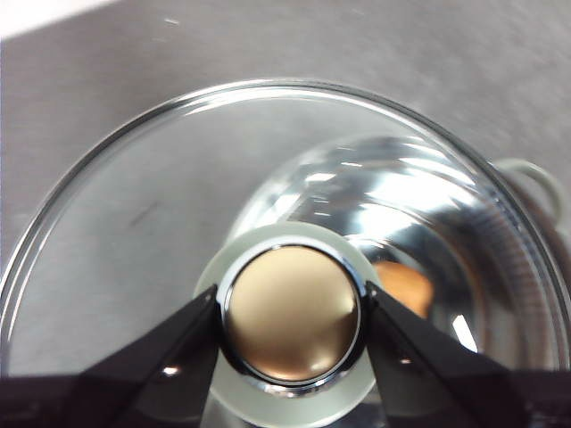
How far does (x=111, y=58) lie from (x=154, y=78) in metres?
0.06

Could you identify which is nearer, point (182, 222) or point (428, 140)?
point (428, 140)

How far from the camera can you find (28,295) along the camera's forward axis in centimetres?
38.2

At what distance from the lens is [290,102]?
44.7 cm

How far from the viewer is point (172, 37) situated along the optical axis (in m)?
0.48

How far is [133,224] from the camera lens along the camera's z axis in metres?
0.41

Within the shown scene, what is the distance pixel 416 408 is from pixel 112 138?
0.514ft

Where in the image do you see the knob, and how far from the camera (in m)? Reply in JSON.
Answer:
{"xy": [292, 322], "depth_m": 0.109}

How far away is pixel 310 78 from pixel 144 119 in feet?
1.07

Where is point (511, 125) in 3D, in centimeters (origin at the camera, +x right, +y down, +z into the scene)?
(25.4, -10.3, 47.1)

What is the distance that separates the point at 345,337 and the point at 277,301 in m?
0.02

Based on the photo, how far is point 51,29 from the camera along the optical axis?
473mm

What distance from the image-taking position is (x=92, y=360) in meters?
0.37

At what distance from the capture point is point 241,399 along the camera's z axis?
11.8 centimetres

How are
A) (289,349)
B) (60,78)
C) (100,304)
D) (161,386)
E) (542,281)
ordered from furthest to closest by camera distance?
(60,78), (100,304), (542,281), (289,349), (161,386)

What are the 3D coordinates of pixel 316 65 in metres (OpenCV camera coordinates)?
(0.028, -0.176, 0.478)

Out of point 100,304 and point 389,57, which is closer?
point 100,304

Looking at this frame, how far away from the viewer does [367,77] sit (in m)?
0.48
